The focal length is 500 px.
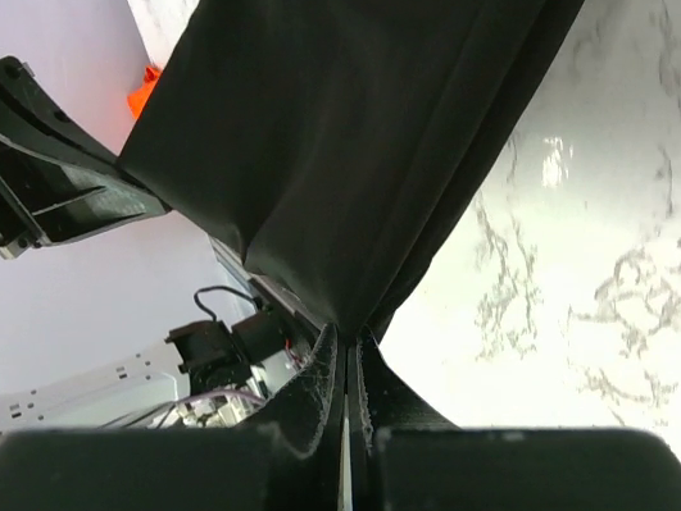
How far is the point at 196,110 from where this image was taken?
0.865ft

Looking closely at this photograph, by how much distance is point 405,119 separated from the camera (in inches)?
6.75

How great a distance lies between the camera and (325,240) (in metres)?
0.180

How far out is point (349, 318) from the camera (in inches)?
5.99

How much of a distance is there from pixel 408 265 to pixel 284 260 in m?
0.062

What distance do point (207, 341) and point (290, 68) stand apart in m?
0.460

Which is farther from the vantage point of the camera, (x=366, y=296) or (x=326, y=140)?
(x=326, y=140)

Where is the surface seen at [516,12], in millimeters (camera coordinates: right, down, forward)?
(53, -73, 149)

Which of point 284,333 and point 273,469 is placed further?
point 284,333

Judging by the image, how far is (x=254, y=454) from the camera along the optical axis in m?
0.033

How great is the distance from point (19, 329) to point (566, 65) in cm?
89.1

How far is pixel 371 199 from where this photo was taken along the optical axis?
0.559 ft

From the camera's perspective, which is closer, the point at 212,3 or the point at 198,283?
the point at 212,3

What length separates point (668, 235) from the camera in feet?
0.536

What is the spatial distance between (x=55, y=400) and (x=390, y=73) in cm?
52.3

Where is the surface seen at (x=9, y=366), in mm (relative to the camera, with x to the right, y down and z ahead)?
(-539, 182, 823)

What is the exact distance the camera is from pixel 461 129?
153 millimetres

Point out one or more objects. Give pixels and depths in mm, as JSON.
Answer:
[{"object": "cloth", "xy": [358, 122], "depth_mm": 192}]
